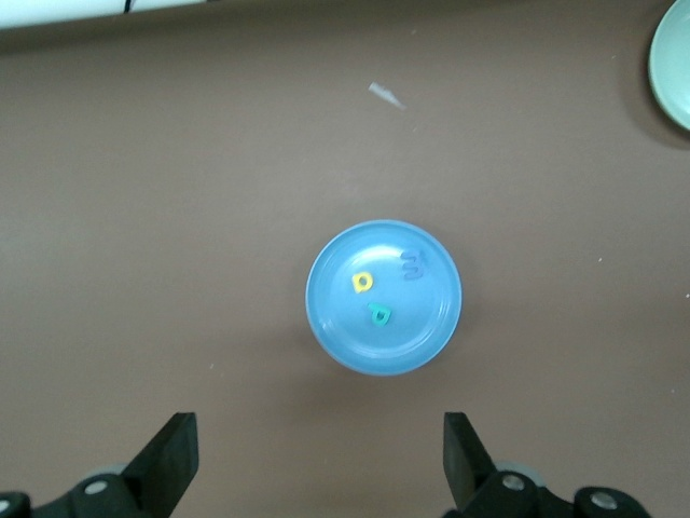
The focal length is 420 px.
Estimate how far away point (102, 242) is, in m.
0.562
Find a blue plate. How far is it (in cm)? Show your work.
Pixel: (384, 290)
Opposite edges: (305, 297), (460, 297)
Span in the image = 460 - 305 = 155 px
Real span: about 19.8 cm
Distance = focal length * real span / span in the image = 420 * 19.8 / 155 = 53.7 cm
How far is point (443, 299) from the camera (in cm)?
54.1
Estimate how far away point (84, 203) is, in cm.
56.0
